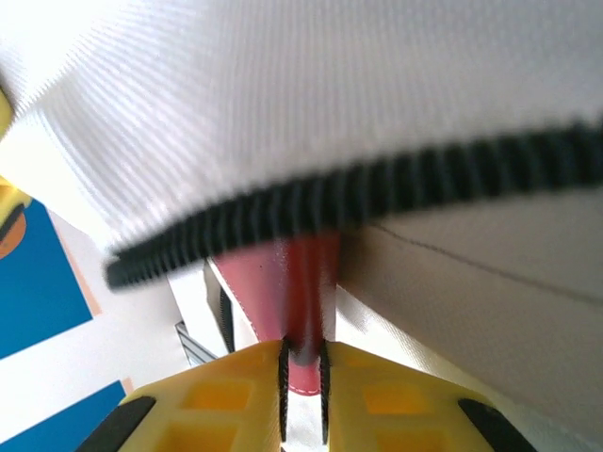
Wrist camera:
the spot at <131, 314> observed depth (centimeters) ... 67.8
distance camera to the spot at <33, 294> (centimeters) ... 59.1
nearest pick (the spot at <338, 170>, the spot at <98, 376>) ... spot at <338, 170>
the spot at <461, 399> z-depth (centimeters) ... 6.3
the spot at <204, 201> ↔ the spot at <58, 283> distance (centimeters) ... 67.1
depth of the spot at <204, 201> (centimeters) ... 7.0
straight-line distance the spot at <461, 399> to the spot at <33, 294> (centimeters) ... 70.3
